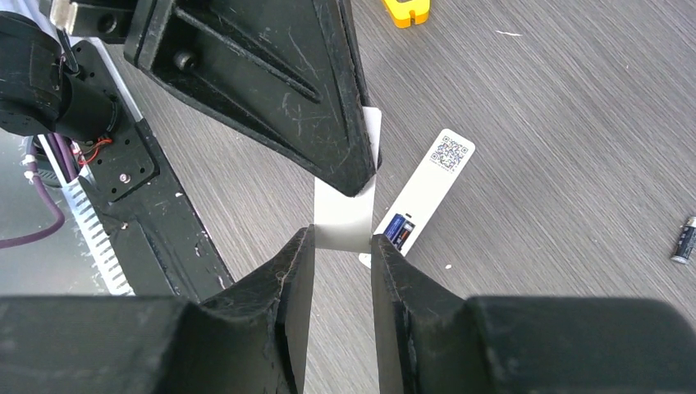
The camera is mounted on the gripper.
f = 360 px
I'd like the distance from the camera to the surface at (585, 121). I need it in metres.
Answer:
about 0.334 metres
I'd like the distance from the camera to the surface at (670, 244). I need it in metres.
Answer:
about 0.310 metres
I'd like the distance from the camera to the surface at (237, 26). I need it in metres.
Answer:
about 0.110 metres
